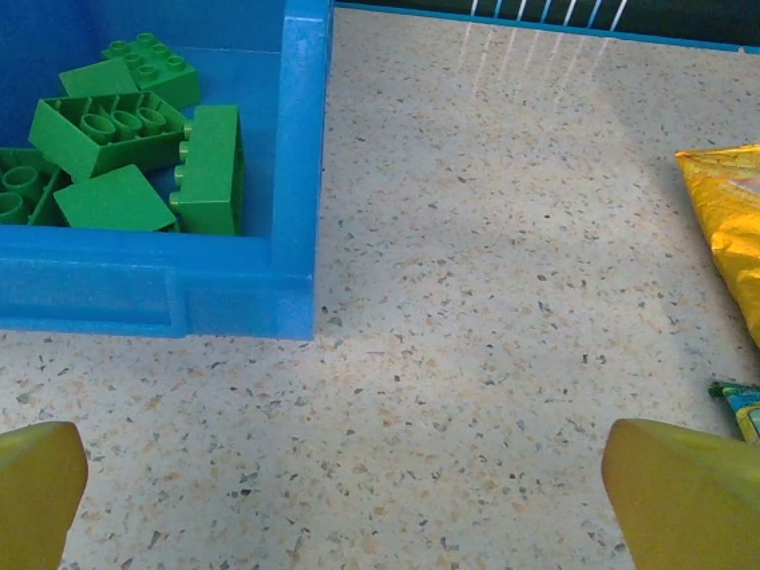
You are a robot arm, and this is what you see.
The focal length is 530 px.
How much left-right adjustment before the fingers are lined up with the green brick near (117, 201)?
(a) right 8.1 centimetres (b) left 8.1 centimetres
b
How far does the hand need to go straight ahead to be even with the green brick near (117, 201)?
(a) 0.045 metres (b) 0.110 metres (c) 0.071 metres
b
